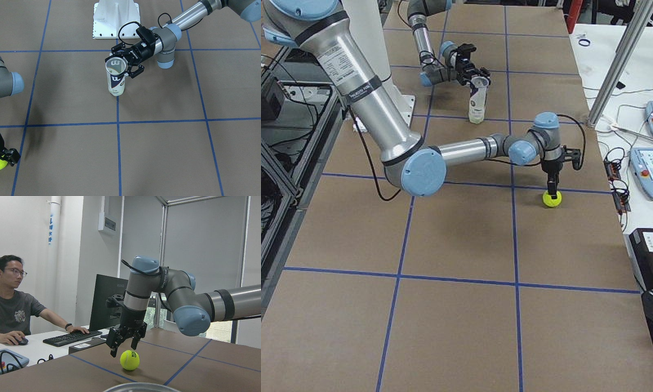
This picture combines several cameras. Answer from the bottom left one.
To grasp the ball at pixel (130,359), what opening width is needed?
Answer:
6.9 cm
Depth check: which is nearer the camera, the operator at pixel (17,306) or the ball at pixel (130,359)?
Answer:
the ball
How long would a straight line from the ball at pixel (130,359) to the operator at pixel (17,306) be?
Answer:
118.9 cm
